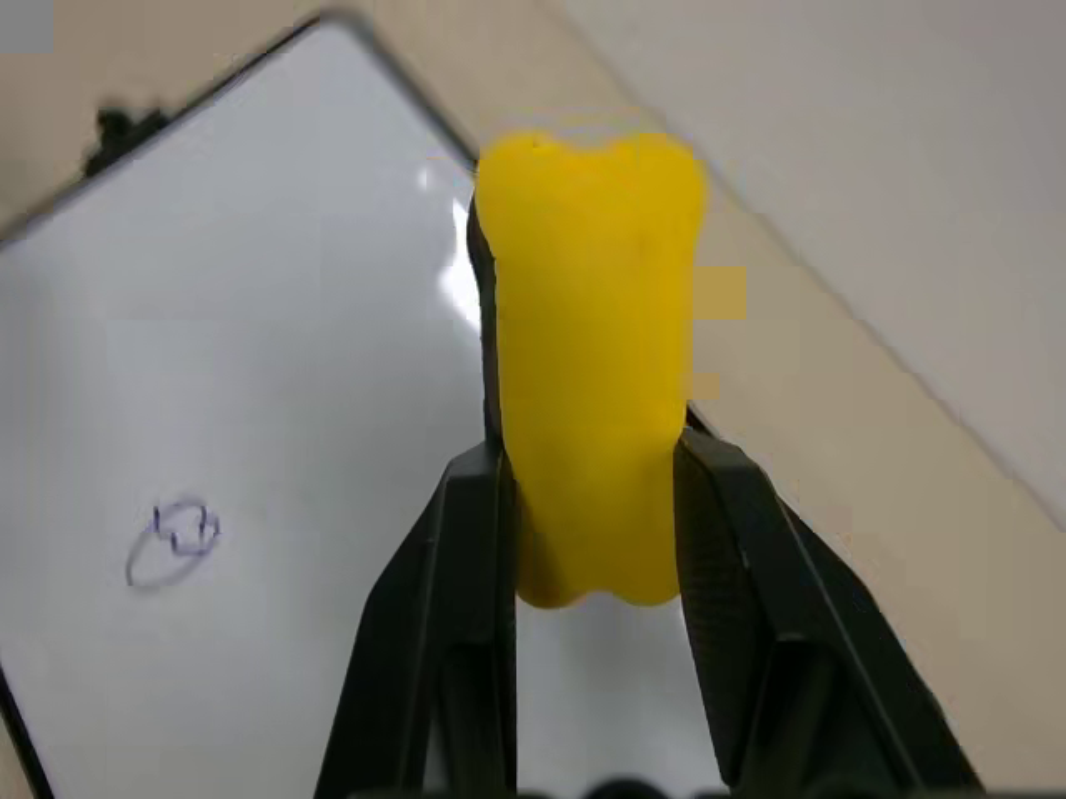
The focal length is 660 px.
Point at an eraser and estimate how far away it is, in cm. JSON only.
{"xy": [590, 358], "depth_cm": 9.0}
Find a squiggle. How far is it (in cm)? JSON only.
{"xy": [175, 541], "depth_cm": 18.5}
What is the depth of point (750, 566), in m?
0.066
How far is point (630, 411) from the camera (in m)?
0.091
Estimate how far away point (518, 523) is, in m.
0.090
